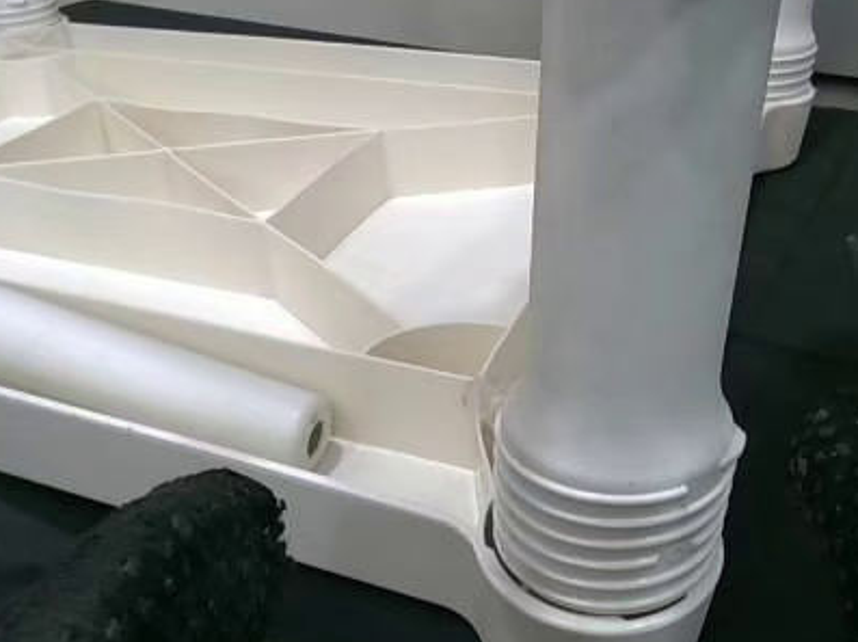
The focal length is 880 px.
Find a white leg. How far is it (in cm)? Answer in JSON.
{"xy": [619, 444], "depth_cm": 16.3}
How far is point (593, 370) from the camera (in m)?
0.157
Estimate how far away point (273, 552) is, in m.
0.097
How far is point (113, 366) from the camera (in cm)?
24.5
